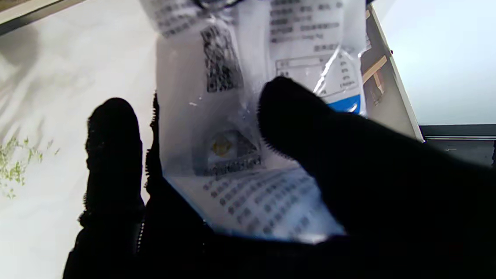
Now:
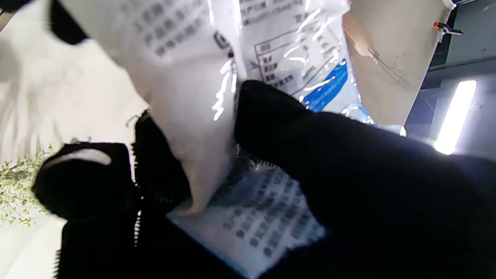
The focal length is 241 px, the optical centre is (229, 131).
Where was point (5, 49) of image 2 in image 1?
[31, 38]
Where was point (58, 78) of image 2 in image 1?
[67, 80]
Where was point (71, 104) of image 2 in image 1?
[67, 108]
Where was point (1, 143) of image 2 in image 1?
out of view
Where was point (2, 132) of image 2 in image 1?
out of view
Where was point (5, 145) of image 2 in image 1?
out of view
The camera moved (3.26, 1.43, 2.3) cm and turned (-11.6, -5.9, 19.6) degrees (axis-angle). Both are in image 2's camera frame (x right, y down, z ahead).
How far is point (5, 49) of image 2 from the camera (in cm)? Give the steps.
Same point in image 1: (31, 38)
Lens distortion: small
With the camera's turn undone = (31, 38) rotated by (11.6, 5.9, -19.6) degrees = (31, 59)
Shift in x = 31 − 5 = 26 px
Pixels from centre = 31 − 229 = -198 px
Depth = (focal length × move right − pixels from centre × move ahead) ÷ shift = (241 × 3.26 − (-198) × 2.3) ÷ 26 = (785.66 − (-455.4)) ÷ 26 = 1241.06 ÷ 26 = 47.7 cm
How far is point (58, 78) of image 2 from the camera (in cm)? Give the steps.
Same point in image 1: (67, 80)
Lens distortion: small
With the camera's turn undone = (67, 80) rotated by (11.6, 5.9, -19.6) degrees = (80, 86)
Shift in x = 80 − 58 = 22 px
Pixels from centre = 80 − 229 = -149 px
Depth = (focal length × move right − pixels from centre × move ahead) ÷ shift = (241 × 3.26 − (-149) × 2.3) ÷ 22 = (785.66 − (-342.7)) ÷ 22 = 1128.36 ÷ 22 = 51.3 cm
